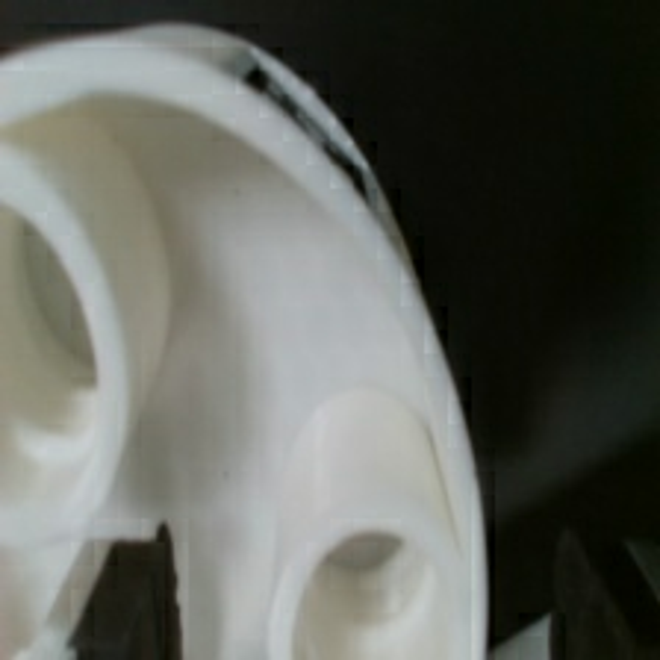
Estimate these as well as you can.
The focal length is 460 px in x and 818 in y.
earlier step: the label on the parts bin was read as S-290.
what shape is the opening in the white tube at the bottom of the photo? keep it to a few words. round, like a circle
What distance separates the spot @ <237, 355> from the camera? I need it in cm. 8.7
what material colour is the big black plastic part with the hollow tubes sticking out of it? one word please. white
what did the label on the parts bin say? the parts bin label said S-290.
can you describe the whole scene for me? a white, smooth-looking part with a curved raised rim fills the left and middle of the view, with hollow round tubes standing up inside it. the background on the right is very dark, and there are dark shapes at the bottom edge that are probably the gripper's fingers. the picture is a bit blurry.
What's the camera depth reading for the surface at <33, 584>? I need it in cm. 9.7
